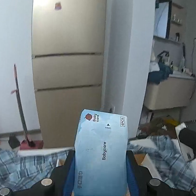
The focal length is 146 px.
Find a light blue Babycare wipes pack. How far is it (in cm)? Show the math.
Location: (102, 156)
Opposite edges: (75, 154), (125, 156)
Apparent size = √((125 − 75)² + (156 − 154)²) = 50 px
True size ≈ 4.1 cm
Depth = focal length × true size / apparent size = 146 × 4.1 / 50 = 12.0 cm
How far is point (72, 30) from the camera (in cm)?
86.2
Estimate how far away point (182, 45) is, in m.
1.765
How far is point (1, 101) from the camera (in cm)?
135.3
